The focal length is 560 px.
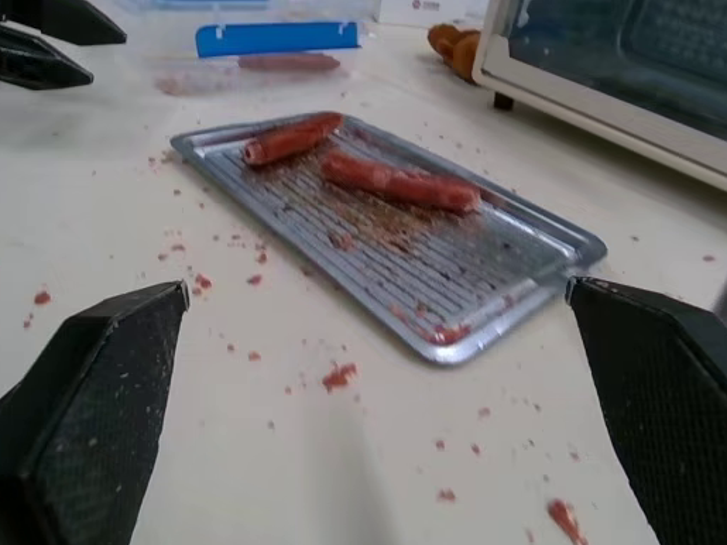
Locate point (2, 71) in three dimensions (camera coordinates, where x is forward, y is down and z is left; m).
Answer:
(0.304, -0.113, 0.202)

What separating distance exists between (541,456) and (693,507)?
0.136 metres

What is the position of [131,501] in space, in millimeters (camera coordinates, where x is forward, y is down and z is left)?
(73, 31, 31)

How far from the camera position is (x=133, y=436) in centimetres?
7.5

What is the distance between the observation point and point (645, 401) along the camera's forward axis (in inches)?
3.09

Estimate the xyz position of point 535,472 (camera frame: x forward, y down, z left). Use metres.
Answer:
(0.191, 0.068, -0.059)

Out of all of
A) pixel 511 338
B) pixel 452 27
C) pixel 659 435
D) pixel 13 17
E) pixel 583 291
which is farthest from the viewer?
pixel 452 27

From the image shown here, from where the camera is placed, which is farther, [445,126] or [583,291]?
[445,126]

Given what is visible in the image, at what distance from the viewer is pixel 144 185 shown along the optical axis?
0.314 m

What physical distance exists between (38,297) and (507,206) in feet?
0.838

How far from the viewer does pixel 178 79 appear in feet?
1.486

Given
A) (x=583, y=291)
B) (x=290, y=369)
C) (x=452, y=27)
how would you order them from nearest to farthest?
(x=583, y=291) < (x=290, y=369) < (x=452, y=27)

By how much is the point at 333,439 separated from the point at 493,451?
56 mm

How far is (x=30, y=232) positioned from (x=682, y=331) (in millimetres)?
281

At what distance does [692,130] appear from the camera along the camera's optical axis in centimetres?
38.4

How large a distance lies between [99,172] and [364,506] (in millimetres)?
249

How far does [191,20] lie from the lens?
1.294 ft

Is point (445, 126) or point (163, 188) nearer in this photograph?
point (163, 188)

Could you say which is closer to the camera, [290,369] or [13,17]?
[290,369]

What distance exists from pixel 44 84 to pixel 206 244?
5.99 inches

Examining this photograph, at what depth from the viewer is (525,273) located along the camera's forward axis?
0.942ft

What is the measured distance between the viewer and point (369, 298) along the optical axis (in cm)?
25.0

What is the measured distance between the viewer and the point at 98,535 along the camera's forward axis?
64mm
